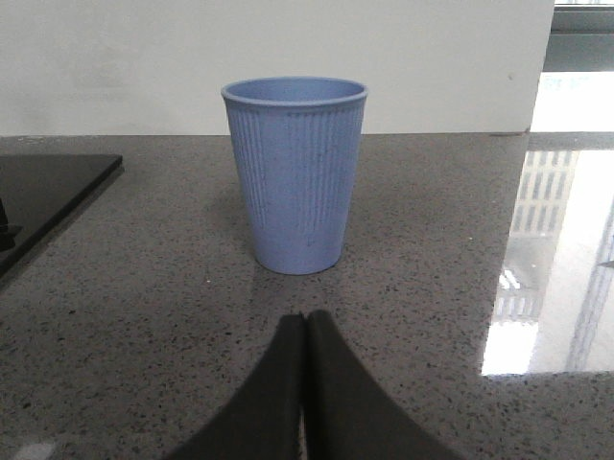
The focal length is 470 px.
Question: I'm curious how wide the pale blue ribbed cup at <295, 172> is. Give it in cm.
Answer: 6.5 centimetres

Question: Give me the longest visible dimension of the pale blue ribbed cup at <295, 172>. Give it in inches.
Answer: 4.9 inches

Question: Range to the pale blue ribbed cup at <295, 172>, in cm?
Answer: 24.3 centimetres

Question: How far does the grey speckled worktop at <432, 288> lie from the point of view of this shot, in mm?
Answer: 276 millimetres

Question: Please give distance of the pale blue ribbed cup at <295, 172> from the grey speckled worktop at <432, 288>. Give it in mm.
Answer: 107 millimetres

